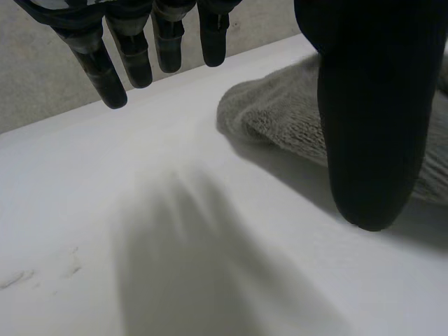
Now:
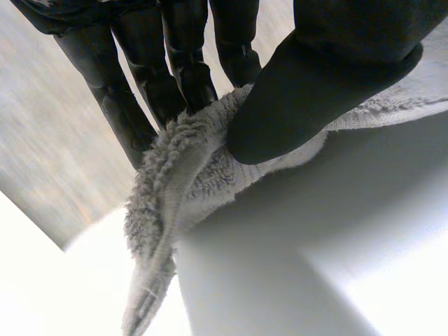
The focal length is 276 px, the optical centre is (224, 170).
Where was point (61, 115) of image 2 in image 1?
out of view
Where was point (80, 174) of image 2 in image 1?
out of view
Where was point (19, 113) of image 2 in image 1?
out of view
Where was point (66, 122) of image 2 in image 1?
out of view
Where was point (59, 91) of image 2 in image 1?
out of view
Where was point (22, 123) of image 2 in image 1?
out of view
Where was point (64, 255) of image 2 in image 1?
out of view
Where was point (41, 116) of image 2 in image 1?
out of view
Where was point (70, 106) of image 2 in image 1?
out of view
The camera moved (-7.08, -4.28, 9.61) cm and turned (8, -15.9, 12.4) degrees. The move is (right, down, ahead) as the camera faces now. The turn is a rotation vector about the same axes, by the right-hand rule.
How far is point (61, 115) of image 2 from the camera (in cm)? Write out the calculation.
In image 1: out of view, so can't triangulate
Estimated depth ≈ 58.9 cm
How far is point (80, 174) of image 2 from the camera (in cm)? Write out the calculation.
In image 1: out of view, so can't triangulate
Estimated depth ≈ 62.3 cm
